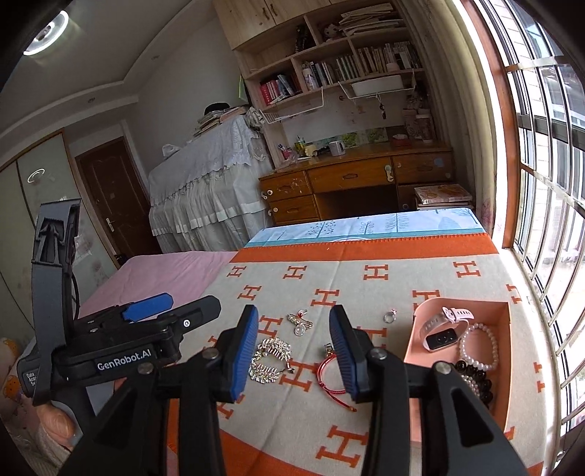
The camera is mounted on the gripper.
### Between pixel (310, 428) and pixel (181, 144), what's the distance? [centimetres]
262.8 centimetres

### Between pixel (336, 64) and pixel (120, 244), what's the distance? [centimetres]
336.3 centimetres

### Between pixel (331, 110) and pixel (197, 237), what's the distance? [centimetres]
150.3 centimetres

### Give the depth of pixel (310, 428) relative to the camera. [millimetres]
198 millimetres

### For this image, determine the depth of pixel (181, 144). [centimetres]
204.7 centimetres

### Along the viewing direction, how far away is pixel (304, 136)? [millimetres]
1630 millimetres

